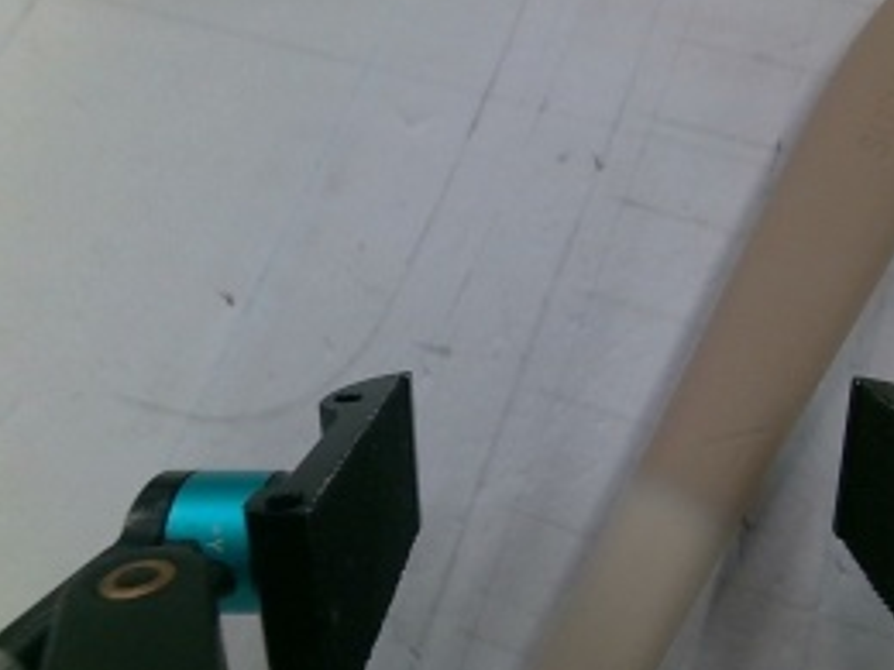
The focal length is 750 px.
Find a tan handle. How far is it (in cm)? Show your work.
Position in the image: (888, 115)
Edges: (689, 368), (794, 421)
Apparent span = sqrt((794 - 689)**2 + (421 - 368)**2) = 118 px
Actual span ~ 1.8 cm
Depth = focal length * actual span / apparent span = 750 * 1.8 / 118 = 11.4 cm
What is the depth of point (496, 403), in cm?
12.4
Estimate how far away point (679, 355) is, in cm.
12.6
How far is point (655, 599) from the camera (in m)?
0.108
